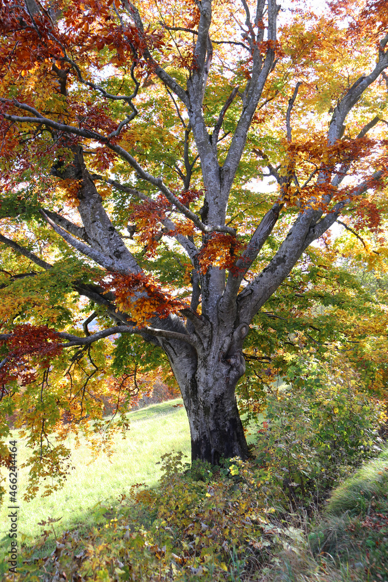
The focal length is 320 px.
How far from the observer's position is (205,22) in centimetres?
648

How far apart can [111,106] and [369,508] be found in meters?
8.03

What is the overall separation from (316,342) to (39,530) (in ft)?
26.4

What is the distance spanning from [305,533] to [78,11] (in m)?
6.77

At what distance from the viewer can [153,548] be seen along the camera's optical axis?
8.85 ft

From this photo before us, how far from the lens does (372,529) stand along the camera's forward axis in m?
2.67

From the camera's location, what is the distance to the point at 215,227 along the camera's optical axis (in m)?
4.72

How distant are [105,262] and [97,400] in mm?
5801

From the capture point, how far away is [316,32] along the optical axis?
26.4ft

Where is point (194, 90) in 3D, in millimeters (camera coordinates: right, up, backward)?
(0, 4280, -6867)

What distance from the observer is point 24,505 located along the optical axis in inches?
389

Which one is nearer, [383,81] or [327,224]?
[327,224]

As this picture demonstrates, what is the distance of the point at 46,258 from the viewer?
34.7ft

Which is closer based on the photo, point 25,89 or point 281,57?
point 25,89

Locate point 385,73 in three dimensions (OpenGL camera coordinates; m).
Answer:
(5.21, 5.90, -8.73)

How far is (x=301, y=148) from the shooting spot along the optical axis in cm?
514

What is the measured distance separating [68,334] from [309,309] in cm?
623

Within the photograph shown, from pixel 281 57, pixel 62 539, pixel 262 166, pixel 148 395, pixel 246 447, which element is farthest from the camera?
pixel 148 395

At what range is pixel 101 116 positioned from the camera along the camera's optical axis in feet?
15.7

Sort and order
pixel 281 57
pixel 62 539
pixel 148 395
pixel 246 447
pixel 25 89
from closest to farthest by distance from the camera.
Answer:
pixel 62 539 → pixel 25 89 → pixel 246 447 → pixel 281 57 → pixel 148 395

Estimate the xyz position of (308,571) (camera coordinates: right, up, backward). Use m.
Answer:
(0.88, -2.15, -2.47)

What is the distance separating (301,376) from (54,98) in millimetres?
5913
